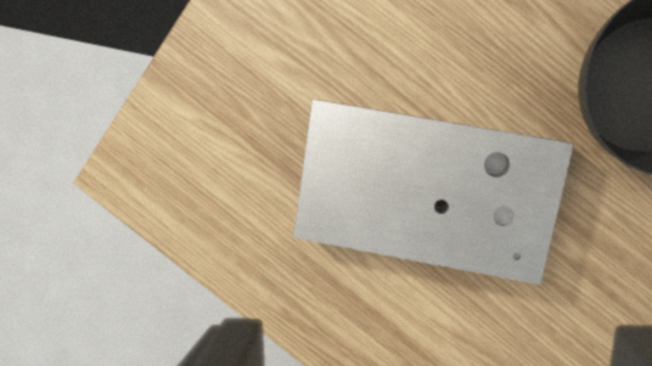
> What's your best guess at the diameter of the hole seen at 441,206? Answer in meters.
~0.01 m
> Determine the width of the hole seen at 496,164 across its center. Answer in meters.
~0.02 m
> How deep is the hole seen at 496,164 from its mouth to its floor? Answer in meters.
~0.02 m
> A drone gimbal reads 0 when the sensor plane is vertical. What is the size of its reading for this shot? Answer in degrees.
~76°
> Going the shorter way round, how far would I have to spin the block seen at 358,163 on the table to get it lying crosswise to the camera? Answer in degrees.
~9°
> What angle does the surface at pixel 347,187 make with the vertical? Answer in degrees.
~90°
